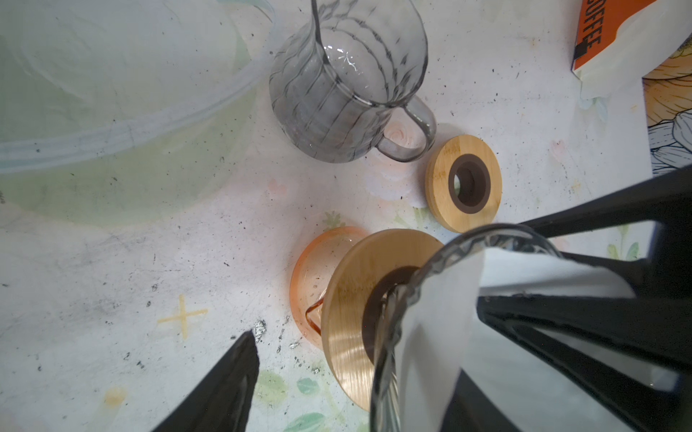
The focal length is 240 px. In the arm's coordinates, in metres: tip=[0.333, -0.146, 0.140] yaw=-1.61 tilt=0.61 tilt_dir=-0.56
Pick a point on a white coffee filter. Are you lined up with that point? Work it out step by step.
White coffee filter: at (442, 337)
Going straight down, the gripper lands at: (335, 348)
Offset right in the picture: about 0.021 m
Offset up in the picture: about 0.015 m
Picture right, in the arm's axes = (cos(yaw), sin(yaw)) = (cos(-1.61), sin(-1.61)) = (-0.039, -0.999)
Picture up, in the arm's axes = (-sin(yaw), cos(yaw)) = (0.999, -0.039)
Move = offset right * picture right + offset up * picture up = 0.021 * (-0.039, -0.999) + 0.015 * (0.999, -0.039) = (0.014, -0.022) m
Goal = tip + move = (0.333, -0.146) + (0.014, -0.022) = (0.347, -0.168) m
Length of the move = sqrt(0.014^2 + (-0.022)^2) = 0.026 m
Lined up (within 0.02 m)? 0.026 >= 0.02, so no
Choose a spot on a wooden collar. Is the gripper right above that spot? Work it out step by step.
Wooden collar: at (348, 318)
Going straight down, the gripper lands at: (335, 348)
Offset right in the picture: about 0.018 m
Offset up in the picture: about -0.002 m
Picture right, in the arm's axes = (cos(yaw), sin(yaw)) = (cos(-1.61), sin(-1.61)) = (-0.039, -0.999)
Picture up, in the arm's axes = (-sin(yaw), cos(yaw)) = (0.999, -0.039)
Move = offset right * picture right + offset up * picture up = 0.018 * (-0.039, -0.999) + (-0.002) * (0.999, -0.039) = (-0.003, -0.018) m
Goal = tip + move = (0.333, -0.146) + (-0.003, -0.018) = (0.330, -0.164) m
Length of the move = sqrt((-0.003)^2 + (-0.018)^2) = 0.018 m
Lined up (within 0.02 m)? 0.018 < 0.02, so yes
